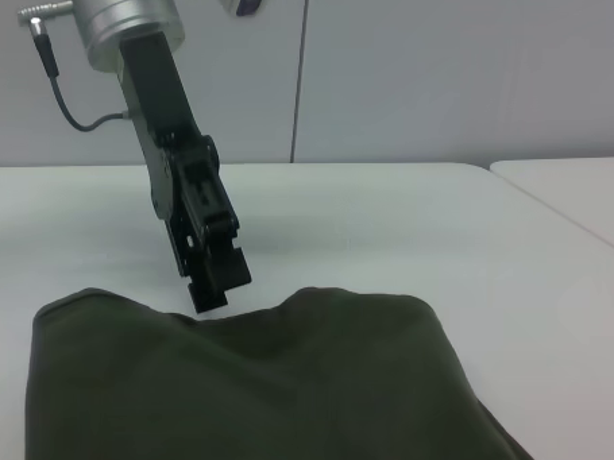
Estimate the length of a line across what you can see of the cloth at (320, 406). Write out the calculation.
Real size: about 21.9 cm
Edges: (27, 406), (482, 406)
Size in pixels = 482 - 27 = 455 px
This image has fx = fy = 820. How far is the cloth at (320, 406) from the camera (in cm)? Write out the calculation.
Distance from the camera = focal length * real size / size in pixels = 820 * 21.9 / 455 = 39.5 cm
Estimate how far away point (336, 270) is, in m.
0.574
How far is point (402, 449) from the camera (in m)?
0.374
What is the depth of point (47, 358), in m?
0.434
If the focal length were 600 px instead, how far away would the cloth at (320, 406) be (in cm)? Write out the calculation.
Distance from the camera = focal length * real size / size in pixels = 600 * 21.9 / 455 = 28.9 cm
